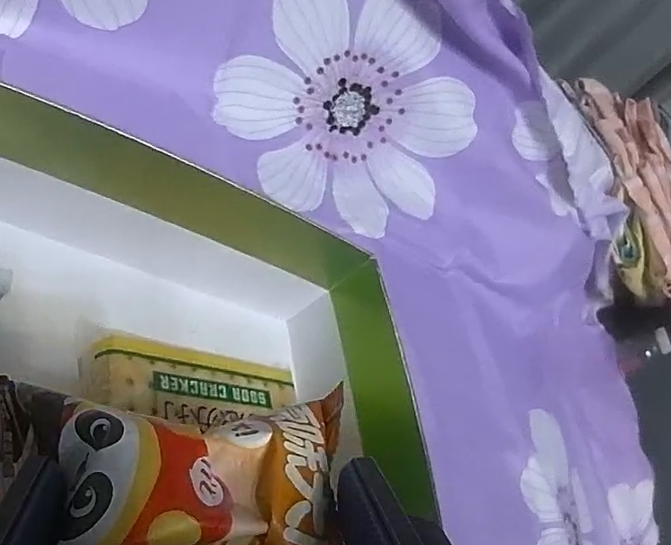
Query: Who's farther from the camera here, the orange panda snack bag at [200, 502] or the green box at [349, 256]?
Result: green box
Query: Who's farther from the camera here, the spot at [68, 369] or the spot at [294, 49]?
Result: spot at [294, 49]
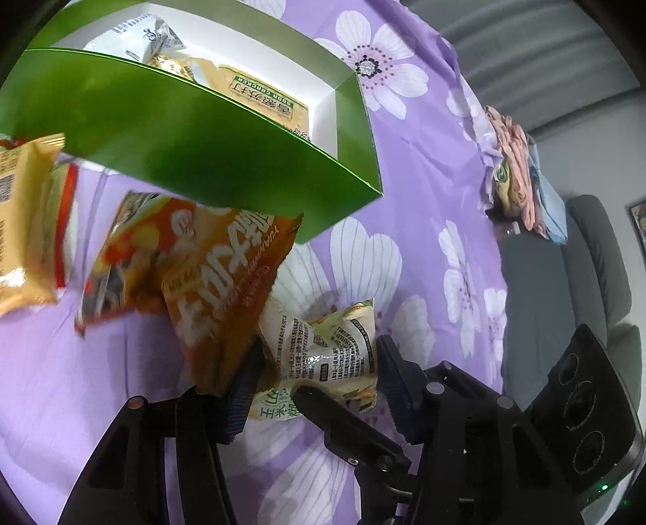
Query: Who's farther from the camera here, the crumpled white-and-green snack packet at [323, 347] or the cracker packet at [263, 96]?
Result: cracker packet
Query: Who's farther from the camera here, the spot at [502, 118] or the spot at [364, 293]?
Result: spot at [502, 118]
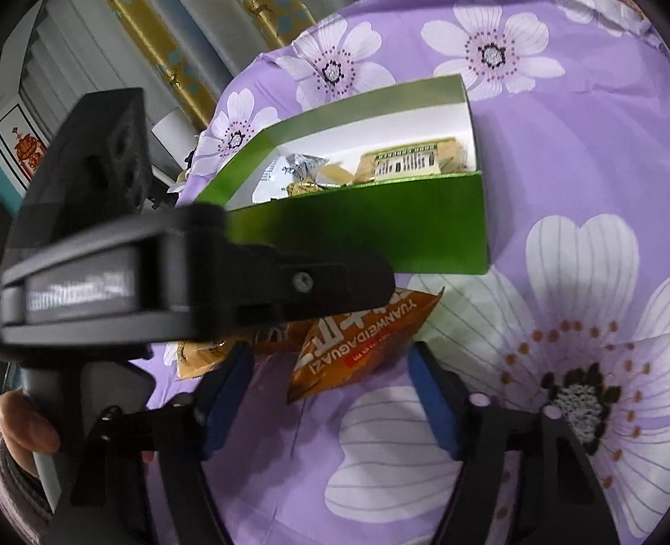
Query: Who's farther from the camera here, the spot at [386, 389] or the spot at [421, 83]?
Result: spot at [421, 83]
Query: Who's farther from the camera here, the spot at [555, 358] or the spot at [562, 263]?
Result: spot at [562, 263]
